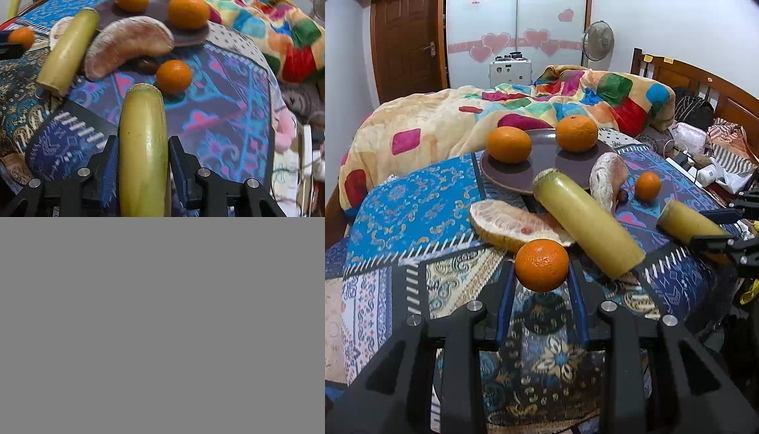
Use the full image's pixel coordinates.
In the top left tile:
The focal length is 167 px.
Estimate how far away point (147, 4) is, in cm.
25.8
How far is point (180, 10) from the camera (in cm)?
21.0
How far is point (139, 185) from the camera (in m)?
0.091
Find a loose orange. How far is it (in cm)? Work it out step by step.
Position in the image: (174, 76)
Endpoints: (156, 77), (192, 77)
Size in the image = 192 − 156 = 36 px
Real size ≈ 3.6 cm
Distance from the camera = focal length × real size / size in the image = 167 × 3.6 / 36 = 16.7 cm
